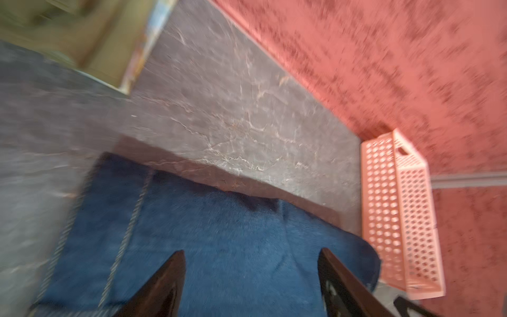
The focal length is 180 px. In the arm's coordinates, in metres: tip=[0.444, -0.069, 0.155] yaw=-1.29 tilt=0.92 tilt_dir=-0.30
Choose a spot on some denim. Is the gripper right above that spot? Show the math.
Denim: pixel (219, 247)
Spot straight below the gripper: (186, 236)
Offset right in the image ≈ 0.038 m
Offset up in the image ≈ -0.014 m
Image right, in the arm's axes = (cos(yaw), sin(yaw)) = (cos(-1.29), sin(-1.29)) = (0.277, -0.961)
Image up, in the arm's axes = (-sin(yaw), cos(yaw)) = (0.961, 0.277)
Move = offset right × image right + offset up × image up = 0.038 × (0.277, -0.961) + (-0.014) × (0.961, 0.277) = (-0.003, -0.040) m
Goal = tip + move = (0.444, -0.069) + (-0.003, -0.040) = (0.441, -0.109) m
Distance to move = √((-0.003)² + (-0.040)²) = 0.040 m
Lined up (within 0.02 m)? 0.040 ≥ 0.02, so no
